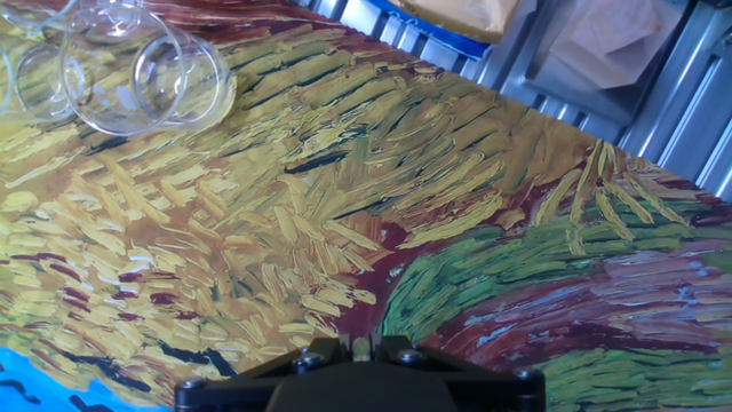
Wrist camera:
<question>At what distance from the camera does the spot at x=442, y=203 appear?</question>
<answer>48.3 centimetres</answer>
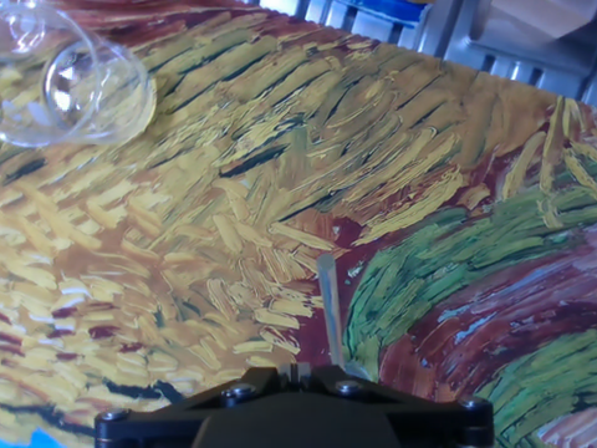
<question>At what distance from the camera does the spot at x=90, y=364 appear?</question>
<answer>51.3 centimetres</answer>
